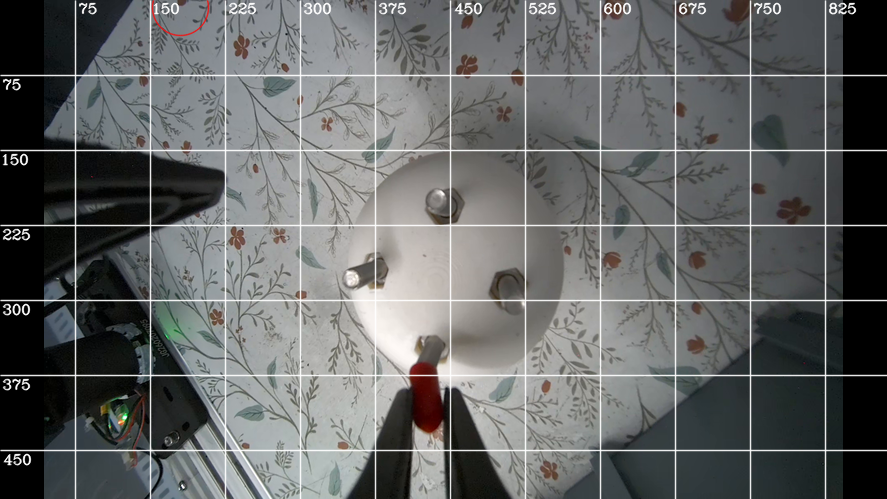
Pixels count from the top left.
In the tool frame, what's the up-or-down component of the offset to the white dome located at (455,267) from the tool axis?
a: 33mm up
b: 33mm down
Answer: a
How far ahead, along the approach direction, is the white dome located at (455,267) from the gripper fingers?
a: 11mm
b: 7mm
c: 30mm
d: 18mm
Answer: c
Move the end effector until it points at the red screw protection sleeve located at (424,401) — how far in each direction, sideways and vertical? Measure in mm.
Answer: 3mm left, then 14mm up
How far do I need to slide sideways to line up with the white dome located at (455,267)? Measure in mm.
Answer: 8mm right
